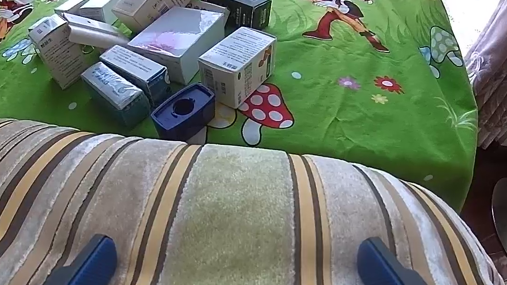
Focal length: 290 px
<question>Check this for me: is the small dark blue box at pixel 186,112 narrower than 0.9 in? Return JSON.</question>
<answer>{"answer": false}</answer>
<question>If the black box at pixel 249,9 had to go to where the small dark blue box at pixel 186,112 is, what would the move be in the camera's left/right, up/down and forward/back directions? Report lengths in inches. Count right and down and forward as positive. Return JSON.</question>
<answer>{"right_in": -2.1, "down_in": 5.1, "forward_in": -2.9}</answer>
<question>Looking from the white box at pixel 236,66 in the image, is the black box at pixel 249,9 up or down? Return JSON.</question>
<answer>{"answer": "up"}</answer>
